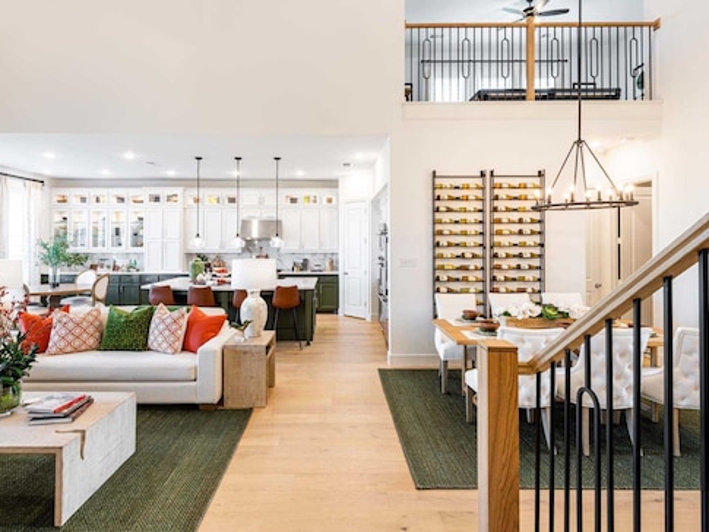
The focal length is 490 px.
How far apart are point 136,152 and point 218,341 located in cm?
412

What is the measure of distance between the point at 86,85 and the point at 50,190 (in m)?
4.68

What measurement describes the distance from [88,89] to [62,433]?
181 inches

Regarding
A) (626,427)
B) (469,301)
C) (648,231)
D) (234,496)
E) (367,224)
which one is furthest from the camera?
(367,224)

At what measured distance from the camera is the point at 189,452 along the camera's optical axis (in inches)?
124

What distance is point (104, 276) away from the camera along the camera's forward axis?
7549mm

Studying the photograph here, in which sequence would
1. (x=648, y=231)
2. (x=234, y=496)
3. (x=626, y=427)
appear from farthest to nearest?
(x=648, y=231), (x=626, y=427), (x=234, y=496)

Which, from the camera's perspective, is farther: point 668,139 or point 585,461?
point 668,139

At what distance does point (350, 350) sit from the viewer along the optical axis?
654cm

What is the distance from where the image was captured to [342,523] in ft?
7.80

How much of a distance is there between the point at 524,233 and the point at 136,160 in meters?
5.79

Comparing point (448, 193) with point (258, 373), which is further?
point (448, 193)

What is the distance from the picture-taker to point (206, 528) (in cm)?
231

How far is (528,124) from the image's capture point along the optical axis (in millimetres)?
5785

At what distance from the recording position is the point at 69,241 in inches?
368

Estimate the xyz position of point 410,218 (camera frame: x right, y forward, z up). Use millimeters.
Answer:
(642, 5787, 555)

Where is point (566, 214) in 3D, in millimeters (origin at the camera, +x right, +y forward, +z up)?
(2488, 5912, 612)

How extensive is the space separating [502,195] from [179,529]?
4.82 meters

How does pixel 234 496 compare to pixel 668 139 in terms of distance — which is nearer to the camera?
pixel 234 496

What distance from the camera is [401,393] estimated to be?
4577mm

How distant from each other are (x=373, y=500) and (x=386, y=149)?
4483 mm

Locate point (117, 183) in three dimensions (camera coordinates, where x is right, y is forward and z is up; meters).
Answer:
(-4.66, 9.53, 1.62)

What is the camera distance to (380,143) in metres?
6.33
